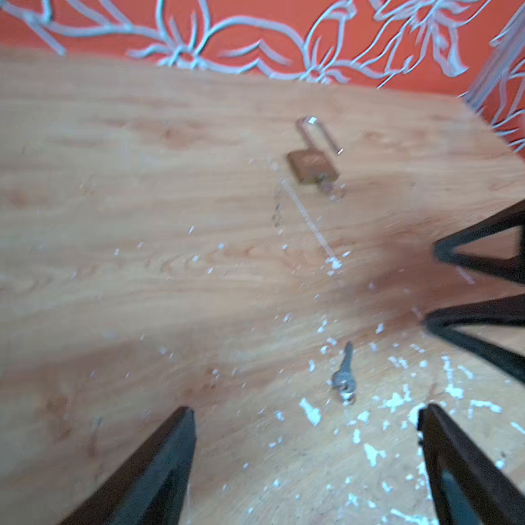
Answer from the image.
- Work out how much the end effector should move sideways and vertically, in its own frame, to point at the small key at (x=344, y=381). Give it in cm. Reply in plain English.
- The gripper should go 3.5 cm right and 11.7 cm down.
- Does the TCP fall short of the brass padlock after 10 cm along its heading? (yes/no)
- yes
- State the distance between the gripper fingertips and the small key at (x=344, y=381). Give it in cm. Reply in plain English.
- 16.9 cm, roughly.
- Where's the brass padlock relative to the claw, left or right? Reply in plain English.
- Right, as far as I can tell.
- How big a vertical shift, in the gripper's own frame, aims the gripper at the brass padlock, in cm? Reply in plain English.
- Looks like 0.6 cm up.
